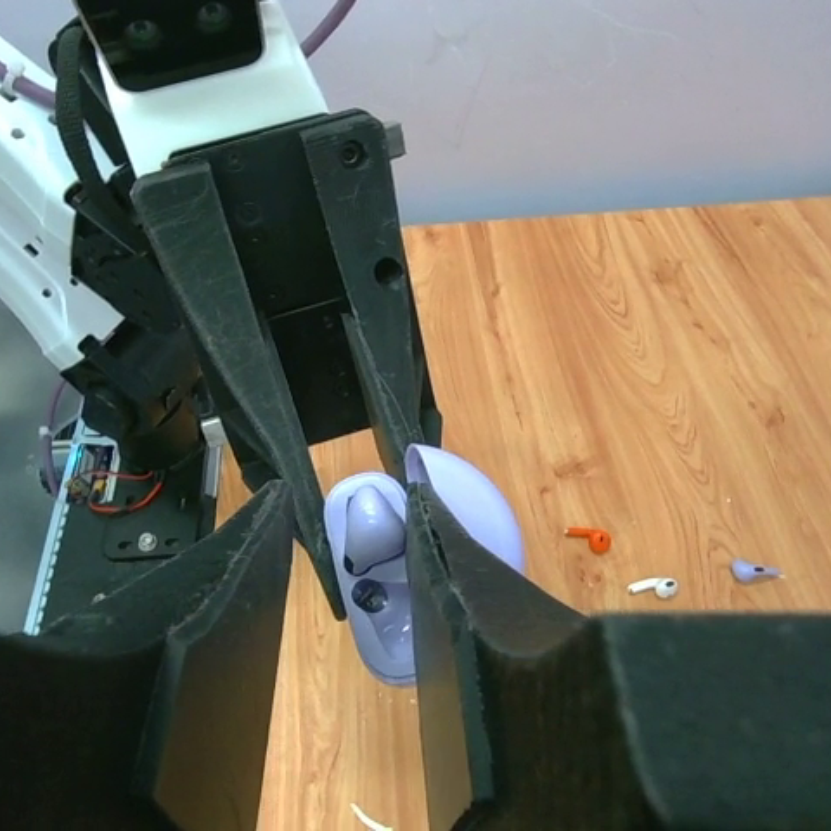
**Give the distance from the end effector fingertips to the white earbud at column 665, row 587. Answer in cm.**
39.1 centimeters

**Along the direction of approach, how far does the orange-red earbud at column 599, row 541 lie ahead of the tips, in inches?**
6.6 inches

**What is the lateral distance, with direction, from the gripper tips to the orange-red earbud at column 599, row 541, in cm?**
17.1 centimeters to the right

